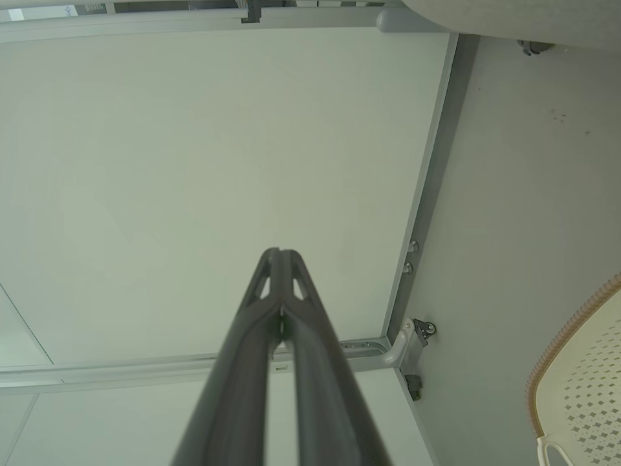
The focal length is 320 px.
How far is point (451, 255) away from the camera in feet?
2.994

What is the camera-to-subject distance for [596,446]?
1.388 feet

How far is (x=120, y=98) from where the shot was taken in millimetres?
662

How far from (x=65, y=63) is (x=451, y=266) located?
104.5cm

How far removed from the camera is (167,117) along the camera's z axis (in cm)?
70.1

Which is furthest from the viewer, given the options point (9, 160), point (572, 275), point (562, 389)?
point (9, 160)

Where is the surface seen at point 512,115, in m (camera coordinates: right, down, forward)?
(0.405, -0.236, 0.690)

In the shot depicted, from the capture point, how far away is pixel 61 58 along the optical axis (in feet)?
1.973

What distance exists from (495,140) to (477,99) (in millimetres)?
120

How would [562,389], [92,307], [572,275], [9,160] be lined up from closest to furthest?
[562,389]
[572,275]
[9,160]
[92,307]

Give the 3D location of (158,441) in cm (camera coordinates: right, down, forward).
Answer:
(-46.6, 64.2, 86.3)

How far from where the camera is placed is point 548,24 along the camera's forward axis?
25.6 cm

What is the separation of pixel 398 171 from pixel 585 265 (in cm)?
44.8

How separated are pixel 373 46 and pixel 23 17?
0.711 m

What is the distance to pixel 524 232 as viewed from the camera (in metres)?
0.669

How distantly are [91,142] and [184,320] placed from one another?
61.9 cm

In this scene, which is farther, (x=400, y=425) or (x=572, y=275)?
(x=400, y=425)

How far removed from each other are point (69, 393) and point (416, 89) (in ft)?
4.684

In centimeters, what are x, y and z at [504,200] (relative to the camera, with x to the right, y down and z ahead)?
(41.2, -6.7, 72.1)

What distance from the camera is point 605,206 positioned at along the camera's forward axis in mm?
518

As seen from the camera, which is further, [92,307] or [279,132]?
[92,307]

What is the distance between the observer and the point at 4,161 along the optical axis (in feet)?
2.180

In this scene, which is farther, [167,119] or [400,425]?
[400,425]
